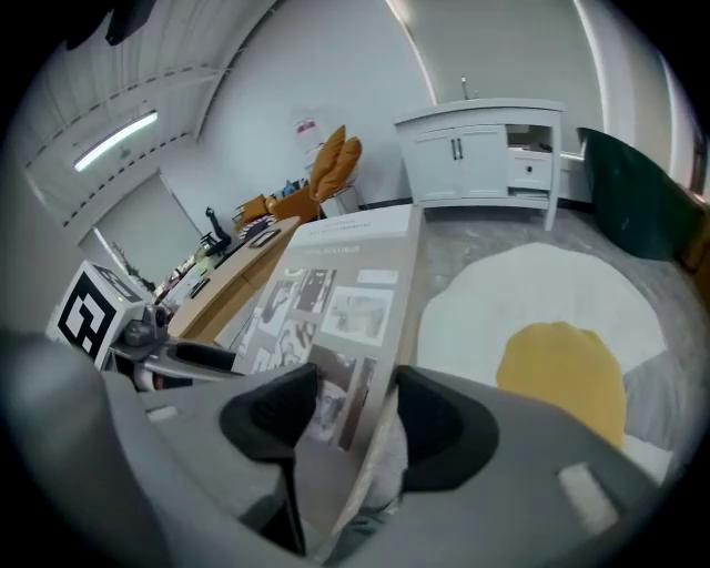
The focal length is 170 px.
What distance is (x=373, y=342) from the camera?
0.095 m

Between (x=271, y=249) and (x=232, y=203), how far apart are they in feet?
12.474

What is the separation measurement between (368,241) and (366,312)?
51 millimetres

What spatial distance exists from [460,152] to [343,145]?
75.7cm

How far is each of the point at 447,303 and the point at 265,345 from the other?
429 mm

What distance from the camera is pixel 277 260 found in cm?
78.5

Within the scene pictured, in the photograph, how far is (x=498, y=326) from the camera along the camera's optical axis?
32.4 cm

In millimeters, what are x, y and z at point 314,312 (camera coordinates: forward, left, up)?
(115, 31, -18)

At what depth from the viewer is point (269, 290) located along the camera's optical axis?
0.466 feet

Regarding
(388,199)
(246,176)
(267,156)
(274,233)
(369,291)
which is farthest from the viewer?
(246,176)

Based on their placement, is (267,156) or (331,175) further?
(267,156)

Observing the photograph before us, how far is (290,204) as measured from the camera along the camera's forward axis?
5.838 ft

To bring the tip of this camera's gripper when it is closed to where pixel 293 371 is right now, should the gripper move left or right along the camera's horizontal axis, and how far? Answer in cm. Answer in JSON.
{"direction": "left", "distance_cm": 2.7}

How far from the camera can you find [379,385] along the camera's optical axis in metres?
0.083

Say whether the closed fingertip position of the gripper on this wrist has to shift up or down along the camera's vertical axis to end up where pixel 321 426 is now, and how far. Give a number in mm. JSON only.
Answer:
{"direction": "down", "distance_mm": 31}

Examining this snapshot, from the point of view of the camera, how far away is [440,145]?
72.8 cm

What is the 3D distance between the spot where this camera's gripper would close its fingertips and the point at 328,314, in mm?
37

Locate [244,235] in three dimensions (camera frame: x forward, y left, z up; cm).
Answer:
(249.3, 194.3, 86.2)

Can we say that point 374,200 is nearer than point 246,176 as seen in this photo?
Yes

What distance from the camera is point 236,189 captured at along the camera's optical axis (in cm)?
276.3

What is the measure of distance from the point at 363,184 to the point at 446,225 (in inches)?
40.44

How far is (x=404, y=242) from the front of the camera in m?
0.111

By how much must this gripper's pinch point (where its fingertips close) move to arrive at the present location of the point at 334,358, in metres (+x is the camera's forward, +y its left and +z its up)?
(-0.008, 0.008, 0.009)

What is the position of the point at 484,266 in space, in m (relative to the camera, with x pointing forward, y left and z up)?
(0.440, -0.377, 0.059)

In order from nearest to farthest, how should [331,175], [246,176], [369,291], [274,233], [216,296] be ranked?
1. [369,291]
2. [216,296]
3. [274,233]
4. [331,175]
5. [246,176]

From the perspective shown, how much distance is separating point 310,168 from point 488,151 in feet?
5.041

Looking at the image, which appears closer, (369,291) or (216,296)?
(369,291)
